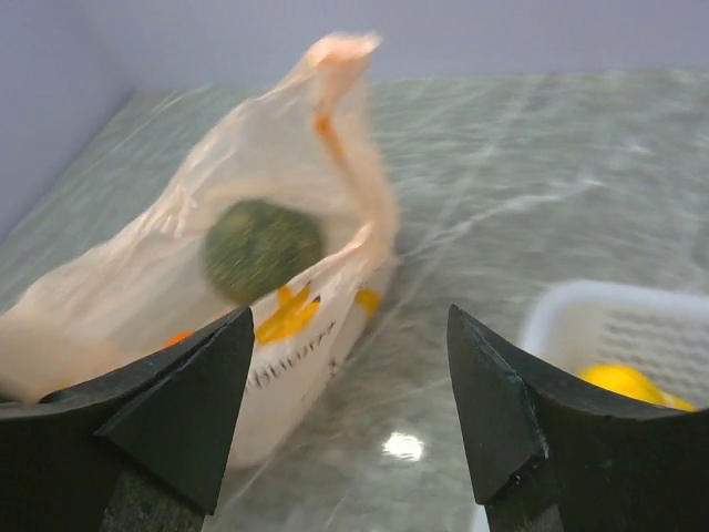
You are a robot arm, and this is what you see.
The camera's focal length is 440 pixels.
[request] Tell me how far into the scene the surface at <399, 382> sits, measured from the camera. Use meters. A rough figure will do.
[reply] 0.39 meters.
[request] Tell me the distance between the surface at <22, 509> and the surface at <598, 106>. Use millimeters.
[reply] 592 millimeters.
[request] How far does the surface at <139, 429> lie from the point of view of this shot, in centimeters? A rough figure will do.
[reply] 8 centimeters.
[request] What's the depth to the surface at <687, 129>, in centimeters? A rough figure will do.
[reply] 46 centimeters.
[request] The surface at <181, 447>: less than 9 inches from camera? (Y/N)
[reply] Y.
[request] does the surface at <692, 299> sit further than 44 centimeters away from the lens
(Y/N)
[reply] N.
